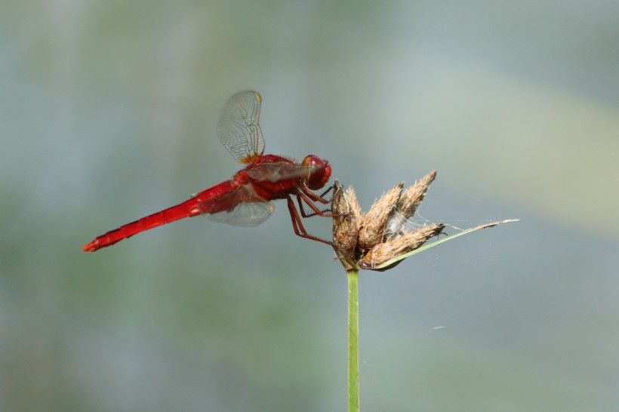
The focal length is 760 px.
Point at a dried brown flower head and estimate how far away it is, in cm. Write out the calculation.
Pixel: (380, 226)
Edge pixels: (334, 247), (435, 175)
Size in pixels = sqrt((435 - 334)^2 + (247 - 175)^2) = 124 px
Physical size: about 1.5 cm
Depth = focal length * physical size / size in pixels = 760 * 1.5 / 124 = 9.2 cm
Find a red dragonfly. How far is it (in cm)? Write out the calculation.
Pixel: (245, 182)
Edge pixels: (82, 247), (318, 157)
Size in pixels = sqrt((318 - 82)^2 + (247 - 157)^2) = 253 px
Physical size: about 4.1 cm
Depth = focal length * physical size / size in pixels = 760 * 4.1 / 253 = 12.3 cm
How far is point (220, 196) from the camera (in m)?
0.123
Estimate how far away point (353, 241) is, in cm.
9.0
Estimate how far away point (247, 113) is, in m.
0.136
